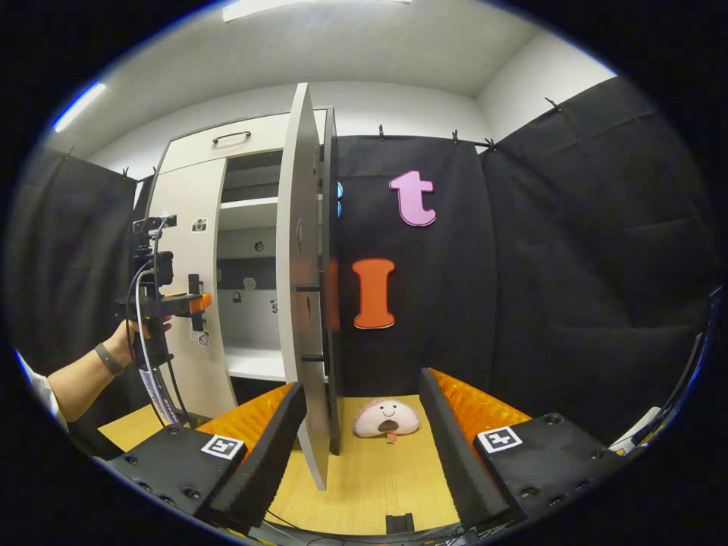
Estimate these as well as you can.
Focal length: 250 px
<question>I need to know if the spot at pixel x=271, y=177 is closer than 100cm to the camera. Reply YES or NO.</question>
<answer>YES</answer>
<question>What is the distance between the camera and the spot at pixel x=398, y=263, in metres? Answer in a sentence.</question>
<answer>Along the camera's viewing axis, the spot at pixel x=398, y=263 is 0.781m out.</answer>
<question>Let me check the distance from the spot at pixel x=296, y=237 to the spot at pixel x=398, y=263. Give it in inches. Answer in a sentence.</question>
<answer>As the crow flies, the spot at pixel x=296, y=237 to the spot at pixel x=398, y=263 is 22.4in.</answer>
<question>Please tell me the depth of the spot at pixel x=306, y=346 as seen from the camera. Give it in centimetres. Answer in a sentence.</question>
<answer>The distance between the lens and the spot at pixel x=306, y=346 is 27.5cm.</answer>
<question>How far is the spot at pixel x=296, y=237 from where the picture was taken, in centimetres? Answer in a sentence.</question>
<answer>The depth of the spot at pixel x=296, y=237 is 24.2cm.</answer>
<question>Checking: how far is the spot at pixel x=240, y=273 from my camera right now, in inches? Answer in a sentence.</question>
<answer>The distance from the camera to the spot at pixel x=240, y=273 is 25.4in.</answer>
